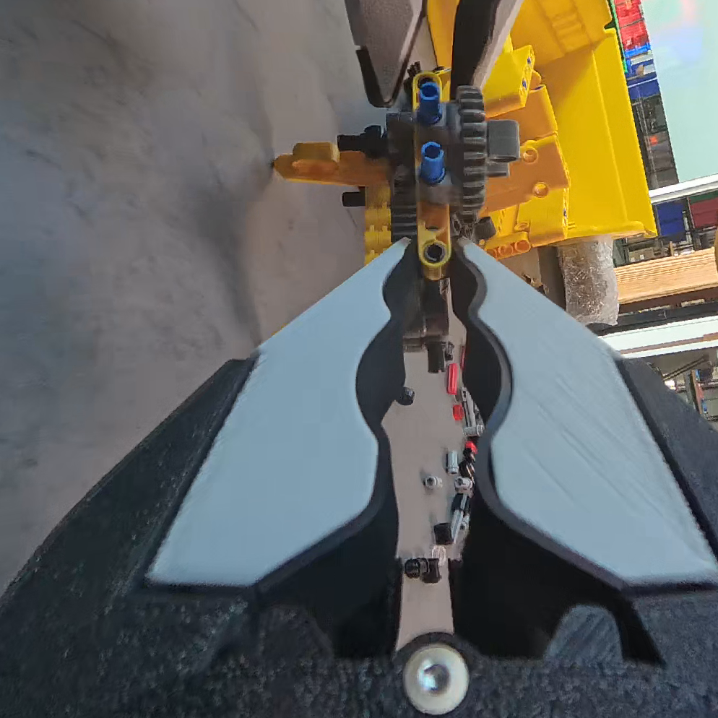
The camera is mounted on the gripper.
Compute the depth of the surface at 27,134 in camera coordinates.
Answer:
Looks like 0.127 m.
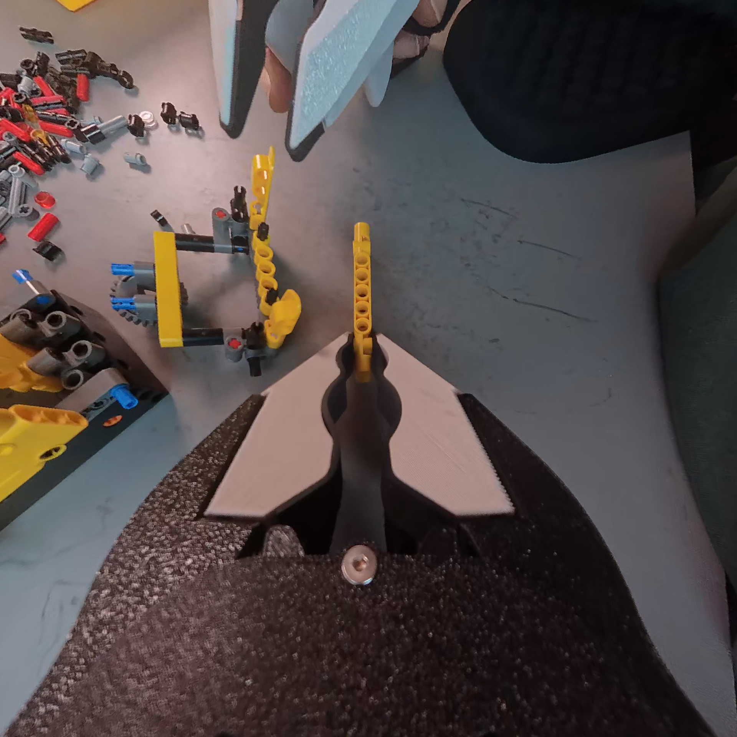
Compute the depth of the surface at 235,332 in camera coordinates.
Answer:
Looks like 0.137 m.
